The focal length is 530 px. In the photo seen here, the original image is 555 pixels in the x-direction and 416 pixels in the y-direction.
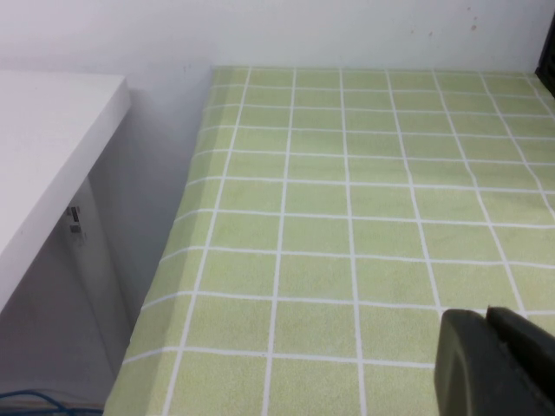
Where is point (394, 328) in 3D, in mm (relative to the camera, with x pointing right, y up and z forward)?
(64, -65, 298)

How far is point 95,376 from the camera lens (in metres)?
0.851

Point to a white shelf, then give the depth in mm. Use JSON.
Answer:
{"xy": [43, 147], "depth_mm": 455}

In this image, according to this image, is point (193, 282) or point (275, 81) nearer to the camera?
point (193, 282)

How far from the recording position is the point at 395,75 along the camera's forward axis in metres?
0.557

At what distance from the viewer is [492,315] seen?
10.9cm

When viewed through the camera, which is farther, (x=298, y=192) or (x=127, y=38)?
(x=127, y=38)

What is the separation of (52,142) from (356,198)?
0.882 feet

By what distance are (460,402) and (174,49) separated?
526 mm

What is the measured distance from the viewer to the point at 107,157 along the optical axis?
25.43 inches

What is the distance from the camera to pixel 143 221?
2.321 feet

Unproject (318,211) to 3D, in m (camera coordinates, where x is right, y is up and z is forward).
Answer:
(0.028, 0.002, 0.380)

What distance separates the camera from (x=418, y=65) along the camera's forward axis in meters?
0.565

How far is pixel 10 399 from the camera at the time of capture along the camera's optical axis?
899mm

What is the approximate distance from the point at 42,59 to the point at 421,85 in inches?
15.83

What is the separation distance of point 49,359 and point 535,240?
73.9 centimetres

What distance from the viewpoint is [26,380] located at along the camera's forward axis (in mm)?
866
